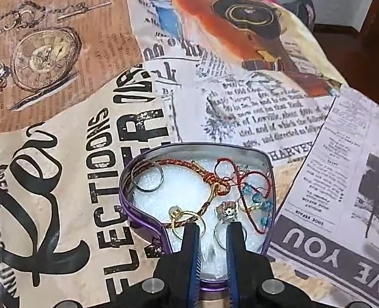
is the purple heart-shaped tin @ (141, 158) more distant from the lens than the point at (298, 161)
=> No
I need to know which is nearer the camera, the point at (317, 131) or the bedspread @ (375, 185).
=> That would be the bedspread @ (375, 185).
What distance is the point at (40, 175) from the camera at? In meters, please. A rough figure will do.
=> The depth is 0.23m.
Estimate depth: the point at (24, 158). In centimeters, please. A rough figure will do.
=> 23cm from the camera.
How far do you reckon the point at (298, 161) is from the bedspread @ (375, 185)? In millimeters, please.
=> Somewhere around 75mm.
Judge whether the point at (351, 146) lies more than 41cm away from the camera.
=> No
